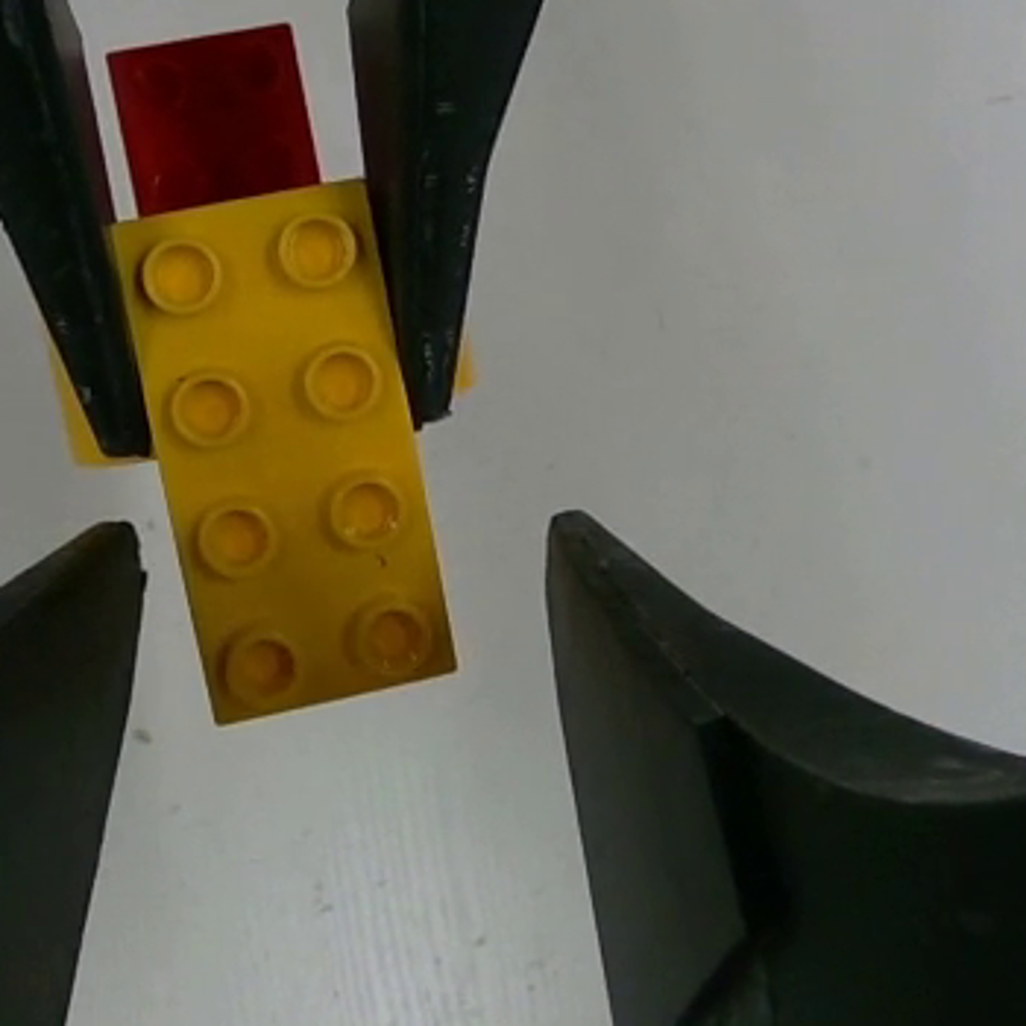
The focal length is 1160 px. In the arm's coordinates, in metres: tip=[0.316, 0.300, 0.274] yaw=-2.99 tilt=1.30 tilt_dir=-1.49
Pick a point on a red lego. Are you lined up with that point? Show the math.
Red lego: pixel (212, 109)
Where the gripper would land, going straight down: (343, 545)
Gap right in the picture ~ -0.020 m
Gap up in the picture ~ 0.077 m
Picture right, in the arm's axes = (cos(yaw), sin(yaw)) = (cos(-2.99), sin(-2.99)) = (-0.989, -0.151)
Picture up, in the arm's axes = (-sin(yaw), cos(yaw)) = (0.151, -0.989)
Move = gap right * picture right + gap up * picture up = -0.020 * (-0.989, -0.151) + 0.077 * (0.151, -0.989) = (0.031, -0.073) m
New position = tip + move = (0.316, 0.300) + (0.031, -0.073) = (0.347, 0.227) m
Distance to move = sqrt(0.031**2 + (-0.073)**2) = 0.079 m
Lined up (within 0.02 m)? 0.079 >= 0.02, so no
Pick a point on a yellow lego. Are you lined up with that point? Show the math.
Yellow lego: pixel (250, 297)
Where the gripper would land, going straight down: (343, 545)
Gap right in the picture ~ -0.014 m
Gap up in the picture ~ 0.025 m
Picture right, in the arm's axes = (cos(yaw), sin(yaw)) = (cos(-2.99), sin(-2.99)) = (-0.989, -0.151)
Picture up, in the arm's axes = (-sin(yaw), cos(yaw)) = (0.151, -0.989)
Move = gap right * picture right + gap up * picture up = -0.014 * (-0.989, -0.151) + 0.025 * (0.151, -0.989) = (0.018, -0.023) m
New position = tip + move = (0.316, 0.300) + (0.018, -0.023) = (0.334, 0.277) m
Distance to move = sqrt(0.018**2 + (-0.023)**2) = 0.029 m
Lined up (within 0.02 m)? 0.029 >= 0.02, so no
